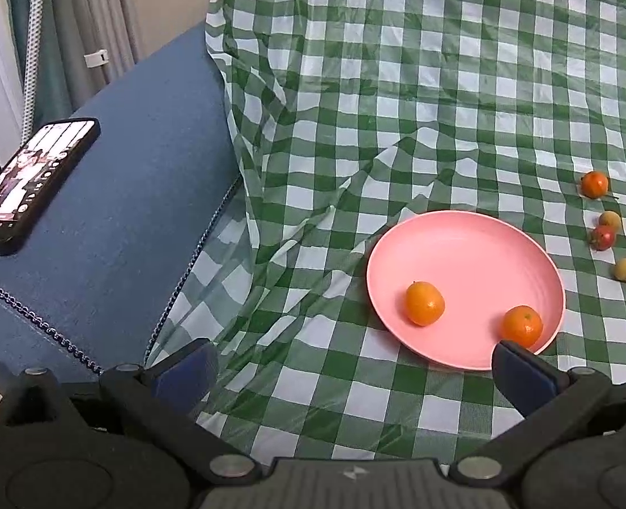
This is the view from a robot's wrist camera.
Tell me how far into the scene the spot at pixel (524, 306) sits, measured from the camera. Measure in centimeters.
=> 34.1
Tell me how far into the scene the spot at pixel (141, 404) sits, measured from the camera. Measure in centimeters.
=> 8.0
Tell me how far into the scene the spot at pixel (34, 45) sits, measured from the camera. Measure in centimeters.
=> 53.9
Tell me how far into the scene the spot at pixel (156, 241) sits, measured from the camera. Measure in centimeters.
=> 33.6
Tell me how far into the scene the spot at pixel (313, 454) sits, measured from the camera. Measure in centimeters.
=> 29.8
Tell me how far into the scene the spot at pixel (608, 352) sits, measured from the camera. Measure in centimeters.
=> 32.6
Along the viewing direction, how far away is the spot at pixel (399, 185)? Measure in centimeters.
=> 51.3
